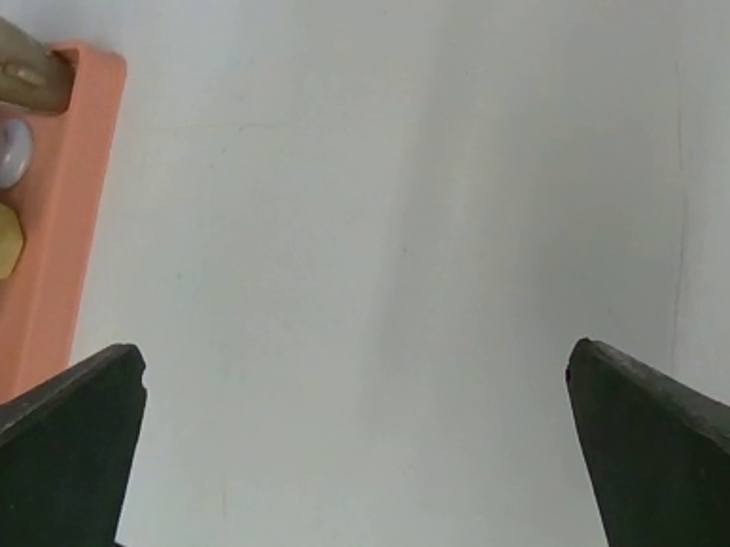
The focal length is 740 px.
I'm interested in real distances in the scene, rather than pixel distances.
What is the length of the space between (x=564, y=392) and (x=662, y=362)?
0.169 ft

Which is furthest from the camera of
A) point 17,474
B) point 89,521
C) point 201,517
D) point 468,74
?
point 201,517

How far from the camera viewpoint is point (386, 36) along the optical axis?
0.479 metres

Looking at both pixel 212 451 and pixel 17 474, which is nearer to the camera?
pixel 17 474

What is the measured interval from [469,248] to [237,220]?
176mm

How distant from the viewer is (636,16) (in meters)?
0.400

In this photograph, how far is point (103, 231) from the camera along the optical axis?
0.582 meters

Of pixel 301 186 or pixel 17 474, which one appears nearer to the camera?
pixel 17 474

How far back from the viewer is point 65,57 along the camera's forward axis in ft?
1.945

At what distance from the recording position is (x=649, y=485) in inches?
4.29

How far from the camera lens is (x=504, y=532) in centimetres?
39.2

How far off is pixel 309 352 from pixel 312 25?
22.5cm

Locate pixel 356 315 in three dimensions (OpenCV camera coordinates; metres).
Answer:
(-0.005, 0.026, 0.456)

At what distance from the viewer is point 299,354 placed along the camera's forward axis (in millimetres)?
473

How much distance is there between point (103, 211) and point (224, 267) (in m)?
0.139

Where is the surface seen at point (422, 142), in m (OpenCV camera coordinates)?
(0.035, -0.079, 0.452)

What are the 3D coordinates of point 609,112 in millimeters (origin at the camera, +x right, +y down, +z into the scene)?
(132, -87, 399)

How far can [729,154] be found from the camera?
36.6cm

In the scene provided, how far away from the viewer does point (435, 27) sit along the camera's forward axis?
1.513 feet

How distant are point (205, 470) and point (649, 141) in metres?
0.344

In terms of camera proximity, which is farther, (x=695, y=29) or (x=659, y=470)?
(x=695, y=29)

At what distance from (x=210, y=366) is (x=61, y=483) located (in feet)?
1.327

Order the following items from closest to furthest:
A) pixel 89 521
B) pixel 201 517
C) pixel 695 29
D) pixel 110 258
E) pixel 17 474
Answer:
pixel 17 474 → pixel 89 521 → pixel 695 29 → pixel 201 517 → pixel 110 258
